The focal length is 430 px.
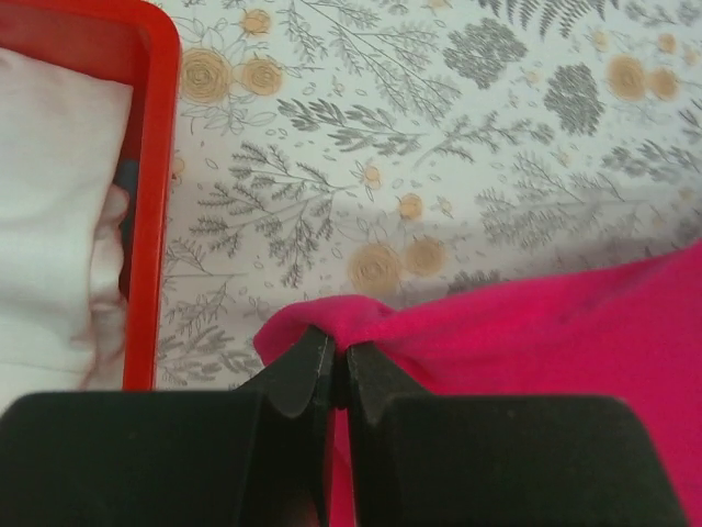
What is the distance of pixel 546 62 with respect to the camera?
1.174ft

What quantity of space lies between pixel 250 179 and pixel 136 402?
0.921 ft

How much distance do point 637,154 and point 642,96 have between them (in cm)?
5.3

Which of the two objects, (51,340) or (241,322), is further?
(241,322)

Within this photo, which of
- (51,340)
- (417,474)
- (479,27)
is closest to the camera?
(417,474)

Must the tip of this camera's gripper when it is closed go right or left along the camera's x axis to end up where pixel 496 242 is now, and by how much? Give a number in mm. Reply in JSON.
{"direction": "right", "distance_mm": 124}

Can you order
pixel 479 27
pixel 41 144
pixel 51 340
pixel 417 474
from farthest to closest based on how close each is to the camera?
1. pixel 479 27
2. pixel 41 144
3. pixel 51 340
4. pixel 417 474

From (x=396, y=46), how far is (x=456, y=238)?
154mm

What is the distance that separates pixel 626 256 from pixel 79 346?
0.414 m

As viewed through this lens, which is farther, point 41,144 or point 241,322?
point 241,322

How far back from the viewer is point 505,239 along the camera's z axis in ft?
1.127

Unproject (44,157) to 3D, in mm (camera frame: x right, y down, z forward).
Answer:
(-165, -61, 235)

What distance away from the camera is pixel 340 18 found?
0.318 meters

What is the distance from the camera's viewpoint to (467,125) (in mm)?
339

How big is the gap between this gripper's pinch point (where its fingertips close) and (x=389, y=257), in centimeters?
17.8

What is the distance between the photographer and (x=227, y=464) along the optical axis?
31 mm

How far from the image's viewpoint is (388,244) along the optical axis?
0.322 meters

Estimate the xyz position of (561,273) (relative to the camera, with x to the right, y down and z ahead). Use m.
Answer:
(0.181, 0.005, 0.355)

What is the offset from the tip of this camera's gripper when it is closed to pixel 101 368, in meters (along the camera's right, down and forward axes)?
(-0.133, 0.038, 0.088)

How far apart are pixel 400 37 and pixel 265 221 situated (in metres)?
0.177

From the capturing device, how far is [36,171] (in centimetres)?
23.3

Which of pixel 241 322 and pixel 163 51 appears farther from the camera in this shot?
pixel 241 322

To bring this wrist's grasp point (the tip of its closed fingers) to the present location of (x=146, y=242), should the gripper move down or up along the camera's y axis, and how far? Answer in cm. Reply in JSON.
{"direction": "up", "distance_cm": 3.1}

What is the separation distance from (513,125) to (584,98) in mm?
75

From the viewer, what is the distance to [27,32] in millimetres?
225

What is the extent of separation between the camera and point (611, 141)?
0.370 meters

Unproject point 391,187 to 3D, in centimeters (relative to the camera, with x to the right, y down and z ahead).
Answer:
(3.7, -6.0, 32.3)
